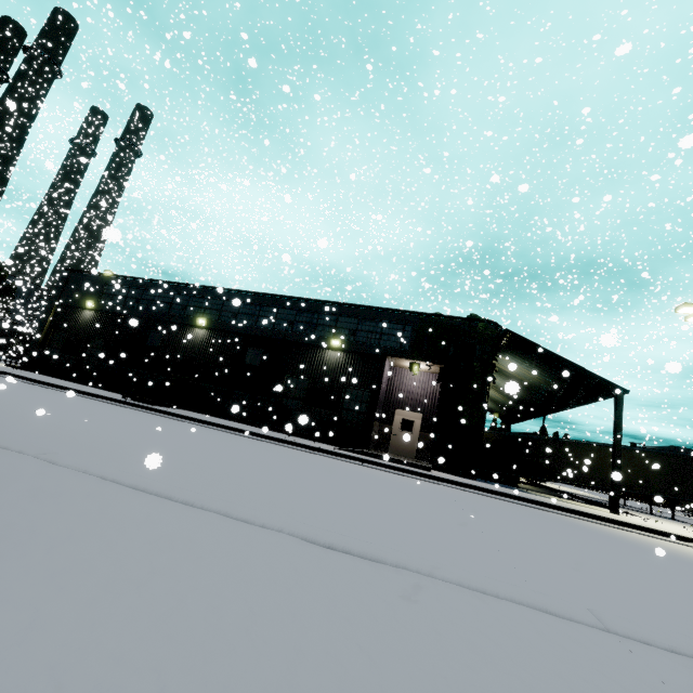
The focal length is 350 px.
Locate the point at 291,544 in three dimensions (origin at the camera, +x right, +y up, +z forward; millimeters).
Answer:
(-448, -1618, 2838)

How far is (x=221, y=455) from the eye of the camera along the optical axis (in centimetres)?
852

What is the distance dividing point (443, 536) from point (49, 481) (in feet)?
16.6

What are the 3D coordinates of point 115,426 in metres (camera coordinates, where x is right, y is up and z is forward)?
(-6.30, -2.17, 9.45)

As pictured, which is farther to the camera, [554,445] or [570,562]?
[554,445]

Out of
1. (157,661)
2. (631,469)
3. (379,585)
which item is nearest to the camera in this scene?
(157,661)

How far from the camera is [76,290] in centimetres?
2536

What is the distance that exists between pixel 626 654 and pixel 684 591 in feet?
16.4

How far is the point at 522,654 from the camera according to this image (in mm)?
1978

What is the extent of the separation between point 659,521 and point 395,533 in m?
19.9

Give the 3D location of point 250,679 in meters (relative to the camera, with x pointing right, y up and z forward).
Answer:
(-0.37, -1.30, 1.35)

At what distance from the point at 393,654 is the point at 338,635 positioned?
28cm

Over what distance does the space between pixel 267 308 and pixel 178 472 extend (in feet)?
54.3

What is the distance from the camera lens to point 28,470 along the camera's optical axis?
3221 mm

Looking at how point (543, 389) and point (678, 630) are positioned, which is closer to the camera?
point (678, 630)

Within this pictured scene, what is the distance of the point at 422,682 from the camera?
5.06ft

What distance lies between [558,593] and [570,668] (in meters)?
2.54

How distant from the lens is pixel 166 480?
5.03m

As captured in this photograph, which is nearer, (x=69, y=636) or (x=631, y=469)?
(x=69, y=636)

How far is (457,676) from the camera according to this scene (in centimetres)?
164

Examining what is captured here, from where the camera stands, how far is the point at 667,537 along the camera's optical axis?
11961mm

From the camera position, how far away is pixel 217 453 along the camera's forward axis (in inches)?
343

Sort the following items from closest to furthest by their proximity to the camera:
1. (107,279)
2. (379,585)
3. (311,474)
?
(379,585) → (311,474) → (107,279)
